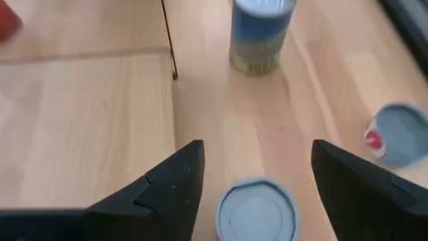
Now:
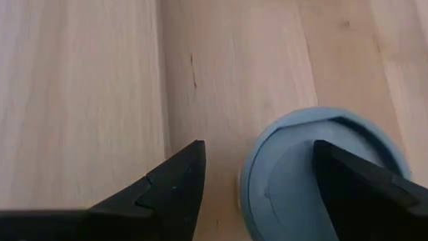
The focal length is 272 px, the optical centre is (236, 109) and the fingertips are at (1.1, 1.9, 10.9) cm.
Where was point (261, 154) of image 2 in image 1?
[226, 202]
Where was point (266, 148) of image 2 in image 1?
[229, 199]
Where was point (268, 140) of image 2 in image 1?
[229, 194]
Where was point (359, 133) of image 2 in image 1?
[279, 193]
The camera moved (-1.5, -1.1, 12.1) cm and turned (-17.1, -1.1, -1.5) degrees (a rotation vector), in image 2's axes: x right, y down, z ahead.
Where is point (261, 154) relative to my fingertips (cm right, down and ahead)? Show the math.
In image 1: (226, 202)
Lens distortion: small
With the camera's turn undone = (226, 202) rotated by (17.1, 1.1, 1.5) degrees = (230, 117)
Disparity in y = 117 - 154 = -37 px
Pixels from centre = 117 - 109 = 8 px
Depth = (focal length * move down - pixels from centre * move ahead) / disparity = (272 * (-1.1) - 8 * 12.1) / (-37) = (-299.2 - 96.8) / (-37) = -396 / (-37) = 10.7 cm
Right of the camera = (x - centre x) * depth / focal length = (261 - 236) * 10.7 / 272 = 1.0 cm
Down from the camera = (y - centre y) * depth / focal length = (154 - 109) * 10.7 / 272 = 1.8 cm
Offset = (right, down, depth) - fingertips = (1.0, 1.8, 10.7) - (1.1, 1.9, 10.9) = (-0.1, -0.1, -0.2) cm
Between the fingers? yes
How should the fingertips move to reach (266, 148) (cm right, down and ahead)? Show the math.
In image 1: (229, 199)
Lens distortion: small
With the camera's turn undone = (229, 199) rotated by (17.1, 1.1, 1.5) degrees = (233, 115)
Disparity in x = 233 - 266 = -33 px
Pixels from centre = 233 - 236 = -3 px
Depth = (focal length * move right - pixels from centre * move ahead) / disparity = (272 * (-1.5) - (-3) * 12.1) / (-33) = (-408 - (-36.3)) / (-33) = -371.7 / (-33) = 11.3 cm
Right of the camera = (x - centre x) * depth / focal length = (266 - 236) * 11.3 / 272 = 1.2 cm
Down from the camera = (y - centre y) * depth / focal length = (148 - 109) * 11.3 / 272 = 1.6 cm
Offset = (right, down, depth) - fingertips = (1.2, 1.6, 11.3) - (1.1, 1.9, 10.9) = (0.1, -0.3, 0.4) cm
Between the fingers? yes
